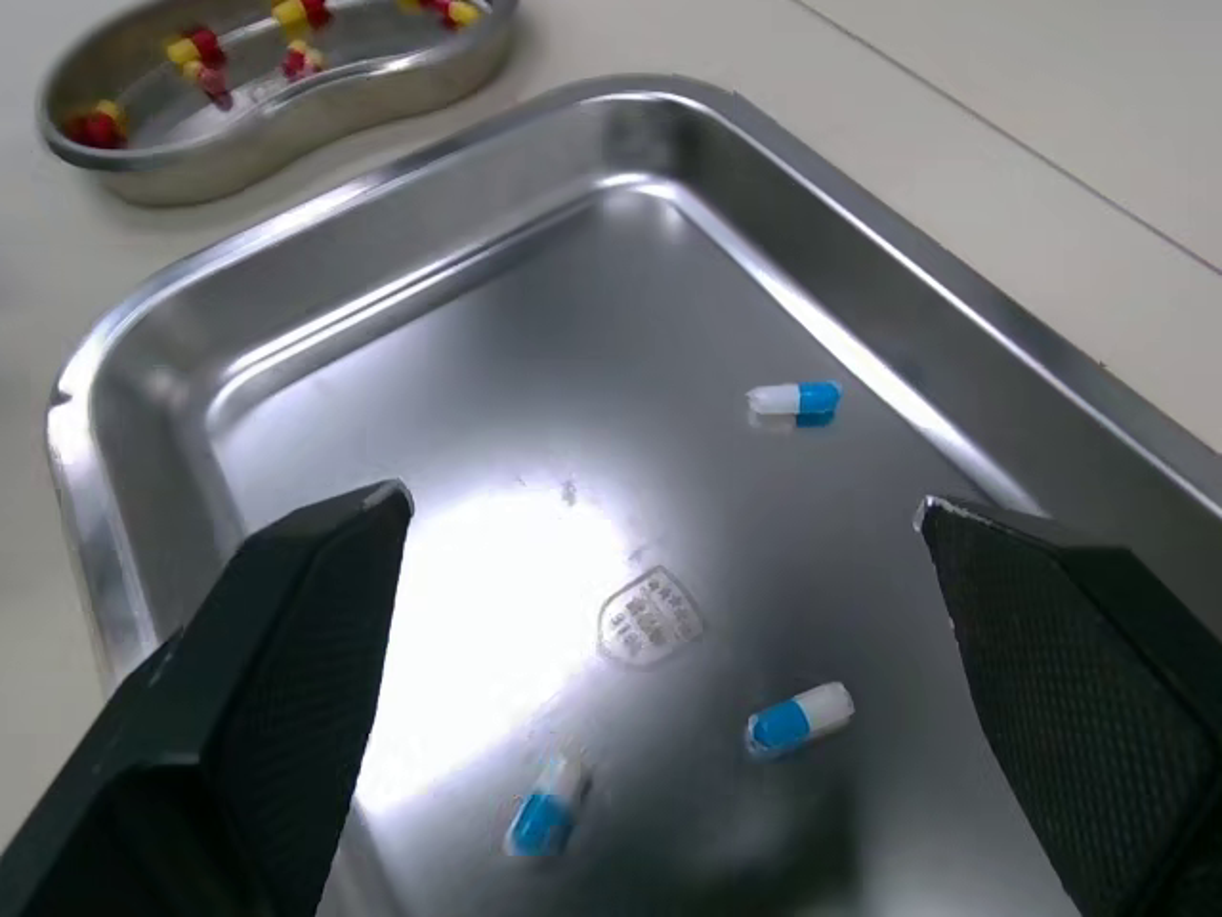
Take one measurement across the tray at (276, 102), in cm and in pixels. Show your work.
True span ≈ 15.1 cm
Endpoints: (41, 102), (451, 102)
Apparent span = 451 − 41 = 410 px
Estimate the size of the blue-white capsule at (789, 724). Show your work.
True span ≈ 2.4 cm
Endpoints: (747, 743), (850, 698)
Apparent span = √((850 − 747)² + (743 − 698)²) = 112 px
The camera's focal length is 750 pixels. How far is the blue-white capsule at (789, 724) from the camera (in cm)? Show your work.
Depth = focal length × true span ÷ apparent span = 750 × 2.4 ÷ 112 = 16.1 cm
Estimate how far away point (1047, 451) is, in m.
0.17
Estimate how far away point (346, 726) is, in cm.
7.6
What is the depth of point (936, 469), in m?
0.19
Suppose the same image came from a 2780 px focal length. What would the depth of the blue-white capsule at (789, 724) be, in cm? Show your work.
Depth = focal length × true span ÷ apparent span = 2780 × 2.4 ÷ 112 = 59.6 cm
